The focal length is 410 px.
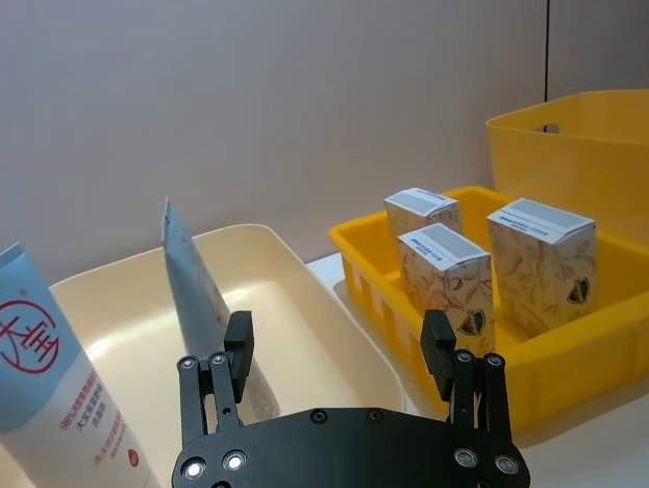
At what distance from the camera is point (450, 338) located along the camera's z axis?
166 millimetres

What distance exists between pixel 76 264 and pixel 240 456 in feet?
1.306

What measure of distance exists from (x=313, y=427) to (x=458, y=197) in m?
0.371

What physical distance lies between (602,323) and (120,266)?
0.419 m

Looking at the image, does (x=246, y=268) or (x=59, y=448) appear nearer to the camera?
(x=59, y=448)

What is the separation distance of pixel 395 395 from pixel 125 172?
0.347 m

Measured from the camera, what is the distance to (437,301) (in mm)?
271

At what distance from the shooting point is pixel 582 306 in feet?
0.941

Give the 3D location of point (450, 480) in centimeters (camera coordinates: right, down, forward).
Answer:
(3.3, 6.1, 10.5)

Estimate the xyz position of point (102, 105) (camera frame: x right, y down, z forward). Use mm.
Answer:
(-211, -131, 387)

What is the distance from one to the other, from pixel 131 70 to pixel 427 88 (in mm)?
331

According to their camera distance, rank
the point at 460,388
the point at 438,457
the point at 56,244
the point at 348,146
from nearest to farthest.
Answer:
the point at 438,457 < the point at 460,388 < the point at 56,244 < the point at 348,146

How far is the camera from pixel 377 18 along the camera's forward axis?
17.73 inches

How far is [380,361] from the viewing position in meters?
0.230

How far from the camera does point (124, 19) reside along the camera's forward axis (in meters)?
0.370

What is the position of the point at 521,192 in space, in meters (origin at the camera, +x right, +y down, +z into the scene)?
(0.236, -0.062, 0.490)

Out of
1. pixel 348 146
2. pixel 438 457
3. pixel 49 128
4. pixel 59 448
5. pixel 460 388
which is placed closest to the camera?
pixel 438 457

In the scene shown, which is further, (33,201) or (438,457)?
(33,201)

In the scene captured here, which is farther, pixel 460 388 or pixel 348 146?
pixel 348 146

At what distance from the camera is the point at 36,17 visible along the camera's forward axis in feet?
1.142

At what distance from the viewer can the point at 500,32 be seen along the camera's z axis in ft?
1.680

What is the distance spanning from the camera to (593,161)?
1.257 ft

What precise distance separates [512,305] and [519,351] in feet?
0.389
